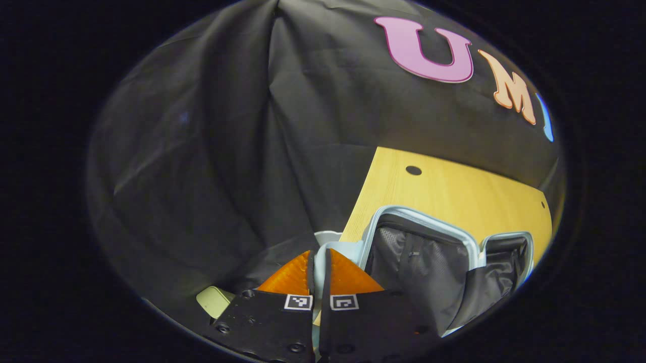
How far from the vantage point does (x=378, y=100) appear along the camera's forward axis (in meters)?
0.43

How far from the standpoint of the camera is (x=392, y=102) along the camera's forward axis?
1.366 ft

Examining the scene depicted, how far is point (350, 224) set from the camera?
311 mm

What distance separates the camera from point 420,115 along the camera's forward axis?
15.90 inches

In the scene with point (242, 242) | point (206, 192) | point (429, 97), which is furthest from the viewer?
point (242, 242)

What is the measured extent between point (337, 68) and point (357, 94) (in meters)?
0.12

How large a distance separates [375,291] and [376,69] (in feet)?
1.82

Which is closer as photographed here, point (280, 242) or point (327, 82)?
point (327, 82)

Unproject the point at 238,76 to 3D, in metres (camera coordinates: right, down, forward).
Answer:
(-0.265, -0.387, 0.352)

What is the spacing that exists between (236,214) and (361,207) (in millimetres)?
468

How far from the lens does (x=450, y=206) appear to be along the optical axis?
1.018 feet

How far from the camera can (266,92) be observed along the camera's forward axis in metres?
0.45

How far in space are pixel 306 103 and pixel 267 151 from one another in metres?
0.25

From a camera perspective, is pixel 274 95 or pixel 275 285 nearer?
pixel 275 285

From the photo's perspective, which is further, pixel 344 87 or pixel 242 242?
pixel 242 242

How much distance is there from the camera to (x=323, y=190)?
0.74 m

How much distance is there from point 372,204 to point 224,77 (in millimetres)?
592

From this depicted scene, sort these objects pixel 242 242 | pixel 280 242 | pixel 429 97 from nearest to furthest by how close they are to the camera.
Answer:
pixel 429 97 < pixel 242 242 < pixel 280 242

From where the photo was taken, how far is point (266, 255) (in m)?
0.70

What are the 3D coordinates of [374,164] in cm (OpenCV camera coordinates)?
(16.4, -6.8, 48.3)

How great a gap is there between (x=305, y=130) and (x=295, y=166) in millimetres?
183

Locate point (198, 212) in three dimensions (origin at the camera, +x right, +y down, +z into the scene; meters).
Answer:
(-0.413, 0.107, 0.414)

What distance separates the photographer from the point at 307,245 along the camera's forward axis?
0.81 metres
